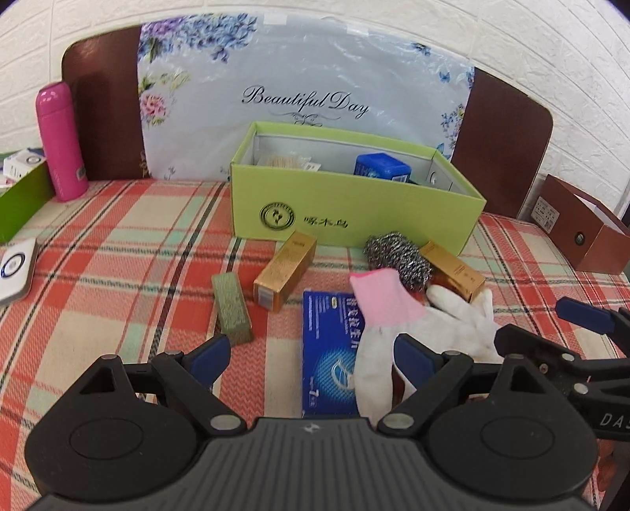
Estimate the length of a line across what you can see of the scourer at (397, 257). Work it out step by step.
True size: about 7.9 cm
Endpoints: (367, 240), (432, 278)
Size in pixels = sqrt((432 - 367)^2 + (278 - 240)^2) = 75 px
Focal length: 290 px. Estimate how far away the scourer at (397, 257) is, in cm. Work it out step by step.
Distance = focal length * true size / size in pixels = 290 * 7.9 / 75 = 30.5 cm
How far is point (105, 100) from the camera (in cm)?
31.0
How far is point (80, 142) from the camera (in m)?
0.346
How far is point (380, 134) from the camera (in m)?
0.388
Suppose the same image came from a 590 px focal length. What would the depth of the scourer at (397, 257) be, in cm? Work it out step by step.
Distance = focal length * true size / size in pixels = 590 * 7.9 / 75 = 62.1 cm
